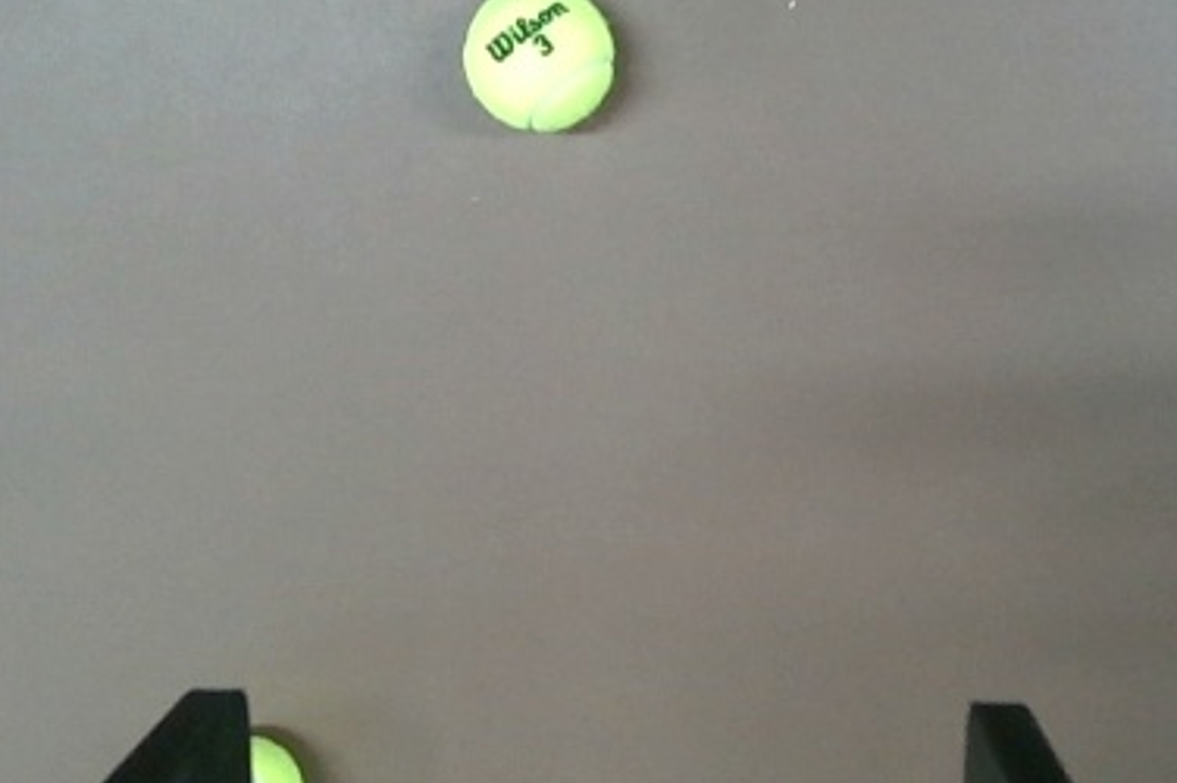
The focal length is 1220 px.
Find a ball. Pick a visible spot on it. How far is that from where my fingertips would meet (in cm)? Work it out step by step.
Where the fingertips would meet: at (609, 770), depth ≈ 16.4 cm
Ball: at (543, 61), depth ≈ 53.6 cm
Ahead = object depth - fingertip depth = 53.6 - 16.4 = 37.2 cm
Right of the fingertips ≈ -5.3 cm
Down from the fingertips ≈ -17.3 cm
Total distance = sqrt(ahead^2 + right^2 + down^2) = sqrt(37.2^2 + (-5.3)^2 + (-17.3)^2) = 41.4 cm
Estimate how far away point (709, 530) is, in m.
0.639
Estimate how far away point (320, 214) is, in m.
0.612
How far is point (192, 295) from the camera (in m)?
0.620
